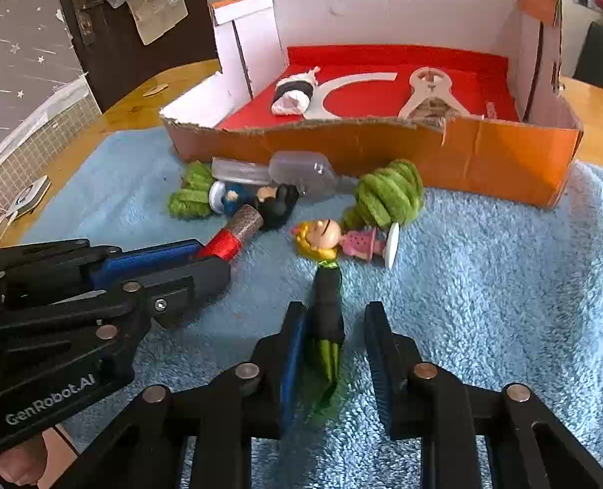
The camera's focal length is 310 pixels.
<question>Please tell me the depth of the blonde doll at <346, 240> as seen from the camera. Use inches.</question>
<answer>around 5.5 inches</answer>
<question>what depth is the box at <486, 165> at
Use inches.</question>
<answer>around 5.0 inches</answer>
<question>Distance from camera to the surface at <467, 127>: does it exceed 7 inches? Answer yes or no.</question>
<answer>no</answer>
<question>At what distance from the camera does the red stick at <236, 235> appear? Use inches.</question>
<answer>around 5.8 inches</answer>
